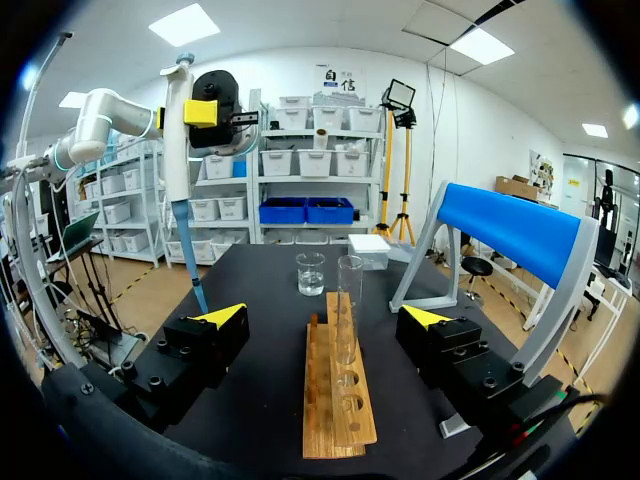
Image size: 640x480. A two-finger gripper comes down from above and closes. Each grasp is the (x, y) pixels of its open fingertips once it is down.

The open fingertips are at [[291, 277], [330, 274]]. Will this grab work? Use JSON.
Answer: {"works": true}

